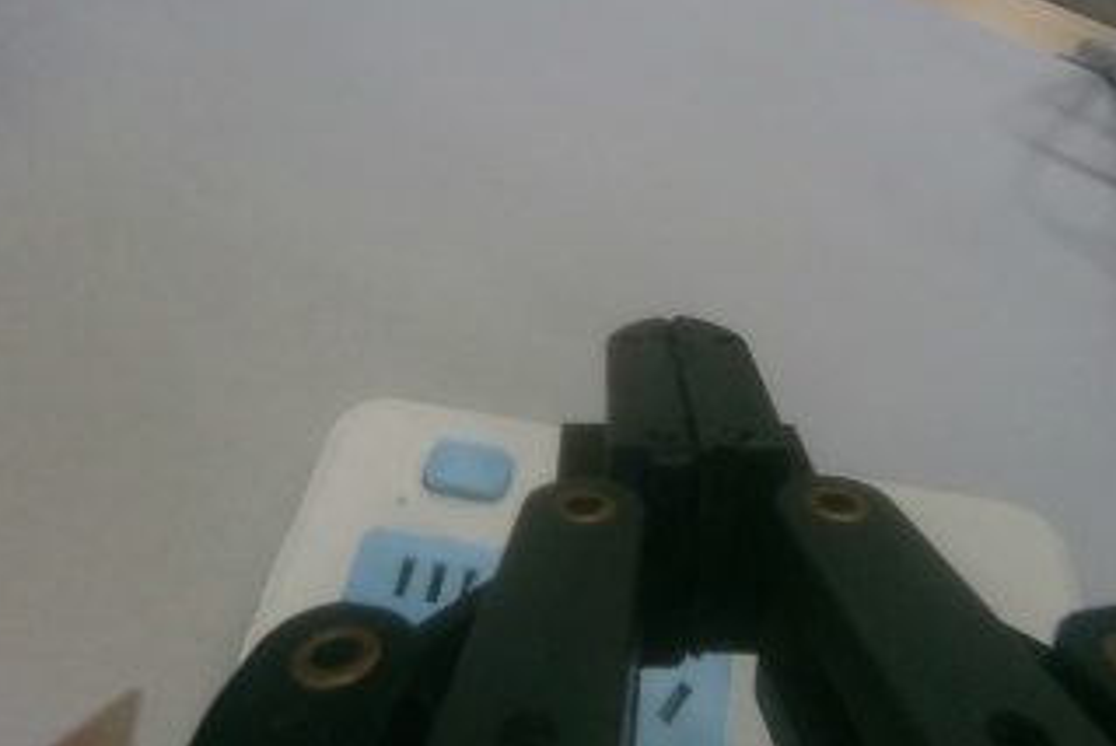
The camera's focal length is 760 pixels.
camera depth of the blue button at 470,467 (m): 0.16
